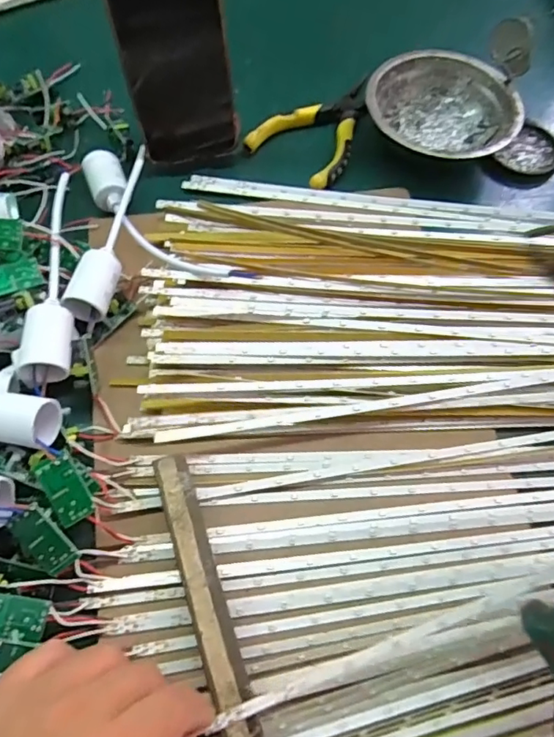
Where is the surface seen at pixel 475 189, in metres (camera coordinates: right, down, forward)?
(0.170, -0.152, 0.452)

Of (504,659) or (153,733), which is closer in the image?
(153,733)

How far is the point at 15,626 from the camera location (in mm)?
269

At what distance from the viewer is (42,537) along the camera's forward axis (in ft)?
0.936

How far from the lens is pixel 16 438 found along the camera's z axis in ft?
0.969

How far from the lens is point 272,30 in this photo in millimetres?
508

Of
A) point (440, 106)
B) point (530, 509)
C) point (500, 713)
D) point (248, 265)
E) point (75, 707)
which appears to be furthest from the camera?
point (440, 106)

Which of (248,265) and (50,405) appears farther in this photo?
(248,265)

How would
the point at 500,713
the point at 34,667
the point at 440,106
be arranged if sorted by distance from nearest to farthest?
the point at 34,667 → the point at 500,713 → the point at 440,106

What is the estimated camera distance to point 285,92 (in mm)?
503

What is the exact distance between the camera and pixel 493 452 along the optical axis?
0.346m

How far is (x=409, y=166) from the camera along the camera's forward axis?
0.468 m

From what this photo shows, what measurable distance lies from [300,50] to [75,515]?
460 mm

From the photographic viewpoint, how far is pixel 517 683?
279 mm

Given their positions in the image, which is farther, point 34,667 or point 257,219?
point 257,219

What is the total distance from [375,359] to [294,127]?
239mm

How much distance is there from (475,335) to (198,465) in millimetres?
203

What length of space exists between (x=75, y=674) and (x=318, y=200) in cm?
36.2

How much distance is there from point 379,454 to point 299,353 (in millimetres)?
84

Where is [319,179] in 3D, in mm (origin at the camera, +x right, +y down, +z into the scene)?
(35, -155, 436)

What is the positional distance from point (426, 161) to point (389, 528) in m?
0.325

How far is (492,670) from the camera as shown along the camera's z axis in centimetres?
28.1

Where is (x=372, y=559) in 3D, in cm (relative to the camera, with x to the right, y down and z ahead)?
(5.8, 11.5, 31.6)
